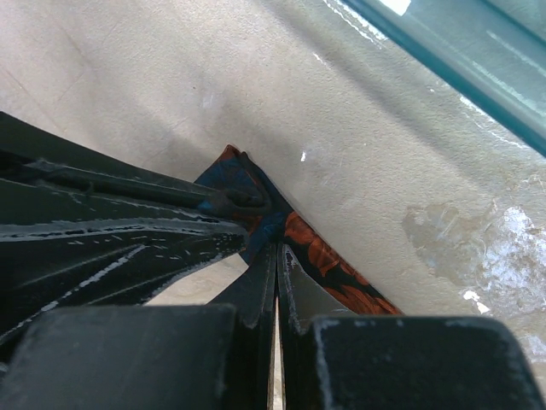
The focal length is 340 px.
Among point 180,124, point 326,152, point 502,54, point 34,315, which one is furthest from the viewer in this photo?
point 180,124

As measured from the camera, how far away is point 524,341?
13.2 cm

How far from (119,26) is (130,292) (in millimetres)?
133

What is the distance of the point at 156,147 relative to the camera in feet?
0.568

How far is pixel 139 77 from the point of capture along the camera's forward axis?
0.167m

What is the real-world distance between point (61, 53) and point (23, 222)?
0.154 m

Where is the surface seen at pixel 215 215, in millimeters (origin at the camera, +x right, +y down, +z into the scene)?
(-22, 2, 115)

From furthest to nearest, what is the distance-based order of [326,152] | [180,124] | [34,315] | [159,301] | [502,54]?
[159,301] → [180,124] → [326,152] → [502,54] → [34,315]

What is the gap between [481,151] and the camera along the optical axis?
122 millimetres

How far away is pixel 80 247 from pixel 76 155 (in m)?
0.026

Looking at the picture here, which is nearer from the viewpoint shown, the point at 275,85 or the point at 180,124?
the point at 275,85

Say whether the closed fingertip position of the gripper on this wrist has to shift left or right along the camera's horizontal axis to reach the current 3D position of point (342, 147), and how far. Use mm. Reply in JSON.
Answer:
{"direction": "right", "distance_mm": 27}

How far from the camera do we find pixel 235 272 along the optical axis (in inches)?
6.86

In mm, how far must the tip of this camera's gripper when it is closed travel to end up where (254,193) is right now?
27

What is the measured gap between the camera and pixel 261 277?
10.2cm

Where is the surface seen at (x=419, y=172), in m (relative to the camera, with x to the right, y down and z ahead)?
(0.055, -0.015, 0.131)

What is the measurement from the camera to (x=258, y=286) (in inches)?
3.69

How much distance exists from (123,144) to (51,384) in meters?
0.172

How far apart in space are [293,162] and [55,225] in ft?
0.313

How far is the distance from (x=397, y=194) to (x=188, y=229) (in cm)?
8.4

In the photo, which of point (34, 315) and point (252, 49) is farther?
point (252, 49)

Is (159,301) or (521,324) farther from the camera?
(159,301)

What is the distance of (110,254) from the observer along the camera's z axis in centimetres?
9.7

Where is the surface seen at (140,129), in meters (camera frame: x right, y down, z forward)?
(-0.073, -0.042, 0.174)

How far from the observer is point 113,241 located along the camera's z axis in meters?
0.093

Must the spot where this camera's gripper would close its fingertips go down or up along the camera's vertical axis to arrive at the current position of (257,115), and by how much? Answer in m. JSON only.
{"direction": "up", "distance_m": 0.060}

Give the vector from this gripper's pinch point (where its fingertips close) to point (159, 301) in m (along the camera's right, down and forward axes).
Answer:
(-0.070, 0.037, 0.050)
